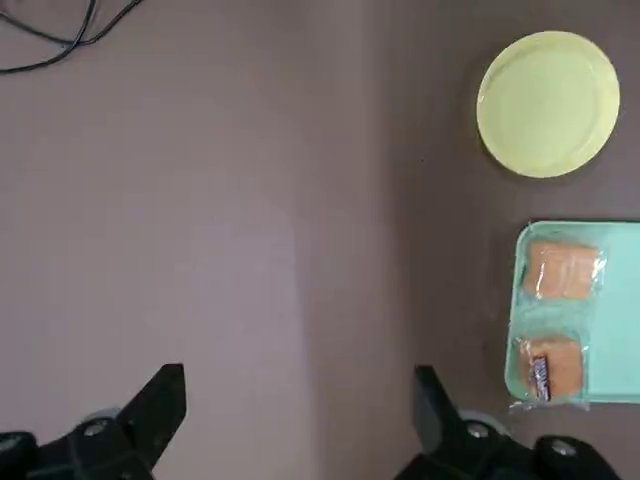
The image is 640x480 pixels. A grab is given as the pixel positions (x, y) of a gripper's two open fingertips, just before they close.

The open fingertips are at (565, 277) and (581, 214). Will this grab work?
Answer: No

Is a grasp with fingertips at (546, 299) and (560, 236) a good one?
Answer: Yes

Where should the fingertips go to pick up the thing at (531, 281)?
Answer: [[552, 299], [557, 237]]

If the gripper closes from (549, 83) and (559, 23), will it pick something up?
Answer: Yes

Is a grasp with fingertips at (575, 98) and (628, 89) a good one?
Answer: Yes

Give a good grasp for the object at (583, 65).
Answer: [[516, 33], [532, 80]]

